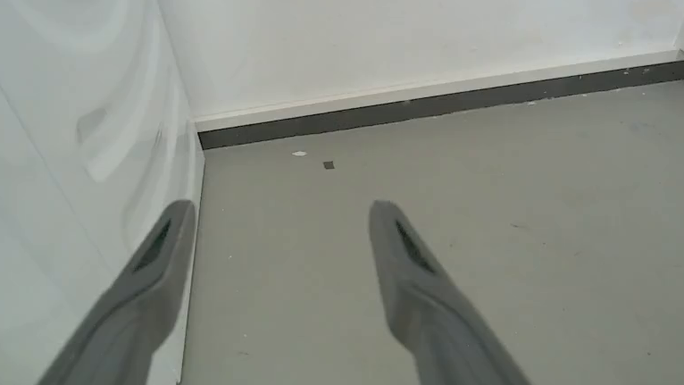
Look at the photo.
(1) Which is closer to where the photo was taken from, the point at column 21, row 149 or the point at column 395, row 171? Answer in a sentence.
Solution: I'd say the point at column 21, row 149.
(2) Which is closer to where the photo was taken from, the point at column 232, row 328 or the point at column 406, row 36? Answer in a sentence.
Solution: I'd say the point at column 232, row 328.
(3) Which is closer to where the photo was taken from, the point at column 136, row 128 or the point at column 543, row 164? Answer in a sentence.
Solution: I'd say the point at column 136, row 128.
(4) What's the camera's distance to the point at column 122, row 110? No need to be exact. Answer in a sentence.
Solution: I'd estimate 411 millimeters.
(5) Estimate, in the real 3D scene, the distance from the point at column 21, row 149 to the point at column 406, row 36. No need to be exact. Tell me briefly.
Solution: About 624 millimeters apart.
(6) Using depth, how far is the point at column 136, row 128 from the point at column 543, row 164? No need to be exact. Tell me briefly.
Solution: ~606 millimeters
